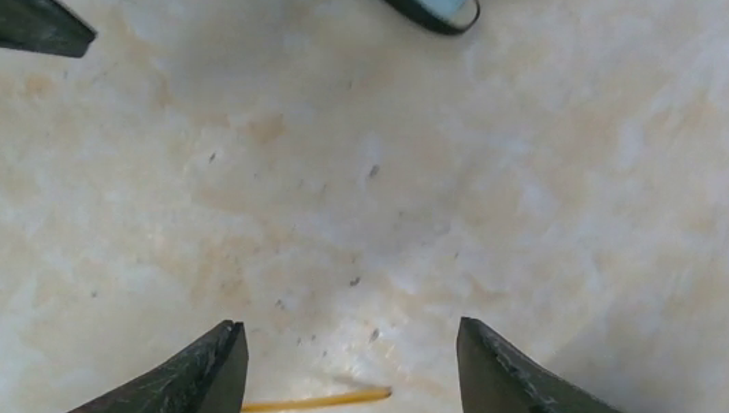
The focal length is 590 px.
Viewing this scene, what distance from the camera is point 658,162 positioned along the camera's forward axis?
12.33 inches

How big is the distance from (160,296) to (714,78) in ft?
1.016

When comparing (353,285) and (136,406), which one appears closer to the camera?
(136,406)

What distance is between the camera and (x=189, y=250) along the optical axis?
296mm

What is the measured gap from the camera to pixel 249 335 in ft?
0.981

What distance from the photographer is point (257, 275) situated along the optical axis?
29.9 cm

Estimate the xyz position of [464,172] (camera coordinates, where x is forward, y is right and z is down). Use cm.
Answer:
(30.6, 5.1, -1.7)

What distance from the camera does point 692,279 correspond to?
12.43 inches

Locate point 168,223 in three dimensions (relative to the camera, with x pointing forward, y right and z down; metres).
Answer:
(0.295, -0.098, 0.009)

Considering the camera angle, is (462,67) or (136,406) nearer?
(136,406)

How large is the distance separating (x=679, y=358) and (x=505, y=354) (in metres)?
0.253

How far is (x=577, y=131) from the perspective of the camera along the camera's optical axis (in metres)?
0.310

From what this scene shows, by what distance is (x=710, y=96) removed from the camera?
315 millimetres

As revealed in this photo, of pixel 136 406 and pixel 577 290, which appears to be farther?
pixel 577 290

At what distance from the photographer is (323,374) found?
0.991ft

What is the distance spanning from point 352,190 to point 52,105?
152 mm

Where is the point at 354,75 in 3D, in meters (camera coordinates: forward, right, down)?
(0.301, -0.005, -0.065)

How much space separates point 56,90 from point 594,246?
0.283 metres

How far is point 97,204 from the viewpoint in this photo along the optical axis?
11.53 inches

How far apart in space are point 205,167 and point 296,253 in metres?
0.062

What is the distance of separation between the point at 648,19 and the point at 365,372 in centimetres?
23.5
